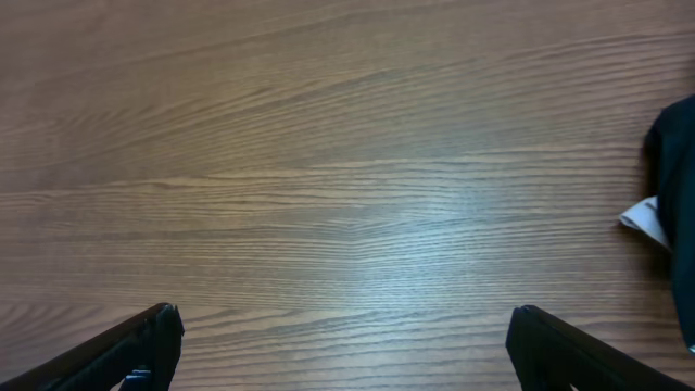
The gap between the jaw tips and the dark garment at (674, 163) is about 32.3 cm.
The side of the gripper that the small white tag at (646, 222) is on is the right.
To be level with the small white tag at (646, 222), the gripper must still advance 17.6 cm.
